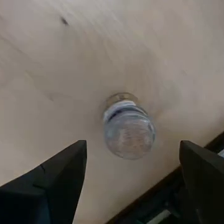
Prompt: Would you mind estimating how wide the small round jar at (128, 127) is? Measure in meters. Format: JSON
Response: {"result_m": 0.037}

